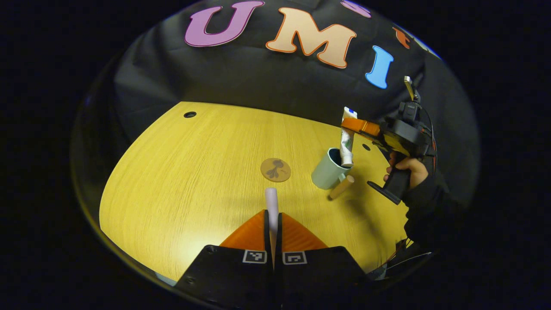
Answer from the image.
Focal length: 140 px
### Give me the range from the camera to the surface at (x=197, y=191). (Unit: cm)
It's 26.8cm away.

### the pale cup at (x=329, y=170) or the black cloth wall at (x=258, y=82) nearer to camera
The pale cup is closer.

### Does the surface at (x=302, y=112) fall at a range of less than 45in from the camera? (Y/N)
Y

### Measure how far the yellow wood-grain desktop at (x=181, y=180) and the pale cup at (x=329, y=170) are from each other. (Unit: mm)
About 357mm apart.

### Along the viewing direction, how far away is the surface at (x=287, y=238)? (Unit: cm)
Maybe 9.1cm.

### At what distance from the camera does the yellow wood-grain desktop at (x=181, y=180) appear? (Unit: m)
0.273m or so.

